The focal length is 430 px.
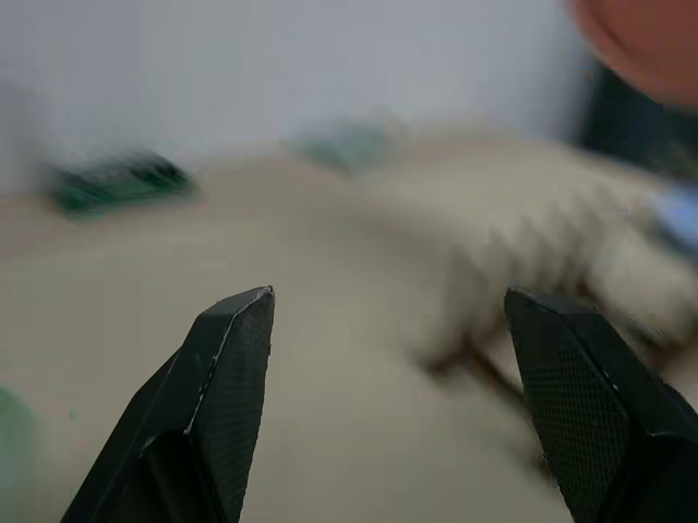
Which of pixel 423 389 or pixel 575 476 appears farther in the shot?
pixel 423 389

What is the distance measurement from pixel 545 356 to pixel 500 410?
0.221 meters

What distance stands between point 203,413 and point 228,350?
0.013 meters

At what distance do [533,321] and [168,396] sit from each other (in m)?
0.070

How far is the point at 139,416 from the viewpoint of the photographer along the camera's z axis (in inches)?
2.41

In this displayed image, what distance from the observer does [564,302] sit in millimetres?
85

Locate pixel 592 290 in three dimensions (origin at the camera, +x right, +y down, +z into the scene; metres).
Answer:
(0.226, 0.026, 0.401)

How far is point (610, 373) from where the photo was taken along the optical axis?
2.56 inches

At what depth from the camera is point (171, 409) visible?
6.1 centimetres

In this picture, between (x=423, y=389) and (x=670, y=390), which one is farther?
(x=423, y=389)

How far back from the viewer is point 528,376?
0.304ft

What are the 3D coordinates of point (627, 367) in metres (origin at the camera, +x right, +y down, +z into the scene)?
(0.043, 0.016, 0.066)

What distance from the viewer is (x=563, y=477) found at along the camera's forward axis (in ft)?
0.250

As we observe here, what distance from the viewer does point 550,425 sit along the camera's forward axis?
0.081 m

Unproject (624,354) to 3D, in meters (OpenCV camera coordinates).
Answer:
(0.044, 0.015, 0.068)

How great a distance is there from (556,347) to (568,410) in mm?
11

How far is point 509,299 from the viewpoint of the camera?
0.341 ft

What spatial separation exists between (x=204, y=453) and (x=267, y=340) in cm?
3.8

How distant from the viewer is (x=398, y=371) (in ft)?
0.993

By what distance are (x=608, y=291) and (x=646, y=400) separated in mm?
396
